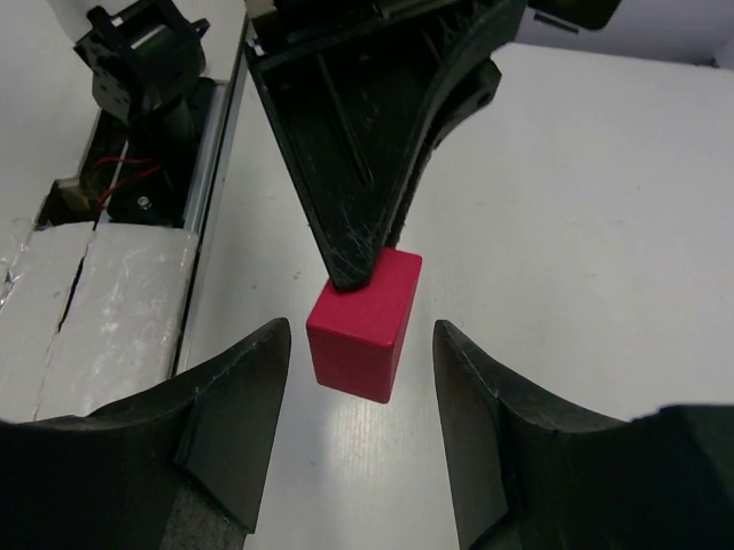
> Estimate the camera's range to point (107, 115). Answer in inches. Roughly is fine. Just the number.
19
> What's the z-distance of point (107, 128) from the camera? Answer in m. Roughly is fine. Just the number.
0.47
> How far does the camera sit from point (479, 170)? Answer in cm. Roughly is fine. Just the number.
51
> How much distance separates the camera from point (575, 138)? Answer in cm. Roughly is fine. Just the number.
55
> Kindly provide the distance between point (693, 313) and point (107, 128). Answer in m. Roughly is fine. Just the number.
0.64
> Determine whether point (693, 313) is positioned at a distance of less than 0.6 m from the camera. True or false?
True
